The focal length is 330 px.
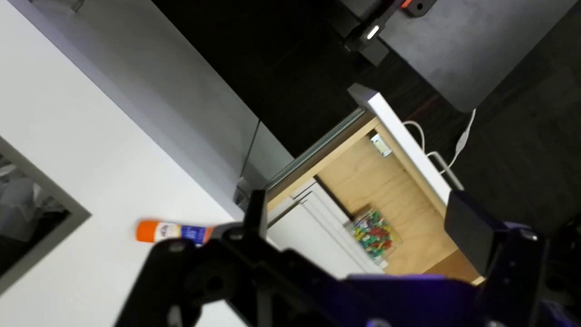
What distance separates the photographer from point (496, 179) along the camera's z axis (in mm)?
1356

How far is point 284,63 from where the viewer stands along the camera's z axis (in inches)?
46.69

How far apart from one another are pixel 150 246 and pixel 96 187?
0.342ft

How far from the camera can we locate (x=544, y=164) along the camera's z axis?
1340mm

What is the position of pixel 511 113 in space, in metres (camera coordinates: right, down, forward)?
(0.832, -0.195, 1.267)

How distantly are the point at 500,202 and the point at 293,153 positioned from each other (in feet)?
2.919

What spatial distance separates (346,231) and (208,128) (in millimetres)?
345

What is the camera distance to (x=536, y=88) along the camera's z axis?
1.238m

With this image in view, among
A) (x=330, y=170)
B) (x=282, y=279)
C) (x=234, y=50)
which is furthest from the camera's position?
(x=234, y=50)

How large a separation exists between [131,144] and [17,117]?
0.132 m

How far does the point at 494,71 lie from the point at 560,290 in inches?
17.38

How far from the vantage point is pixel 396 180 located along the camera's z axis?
60.5 cm

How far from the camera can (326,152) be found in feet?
1.691

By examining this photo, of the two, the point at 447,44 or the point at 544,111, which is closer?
the point at 447,44

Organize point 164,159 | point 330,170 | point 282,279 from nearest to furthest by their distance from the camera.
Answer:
1. point 282,279
2. point 164,159
3. point 330,170

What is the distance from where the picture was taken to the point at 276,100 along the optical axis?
122.6 cm

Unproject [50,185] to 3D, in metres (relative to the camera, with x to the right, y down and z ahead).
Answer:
(-0.304, 0.026, 0.420)

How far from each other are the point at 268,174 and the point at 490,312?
2.500ft

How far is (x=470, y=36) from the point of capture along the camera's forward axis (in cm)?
45.6

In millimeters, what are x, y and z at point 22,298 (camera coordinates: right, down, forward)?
(-377, 187, 467)

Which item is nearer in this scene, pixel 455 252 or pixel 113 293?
pixel 113 293

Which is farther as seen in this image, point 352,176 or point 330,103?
point 330,103

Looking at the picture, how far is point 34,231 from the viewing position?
0.439 m
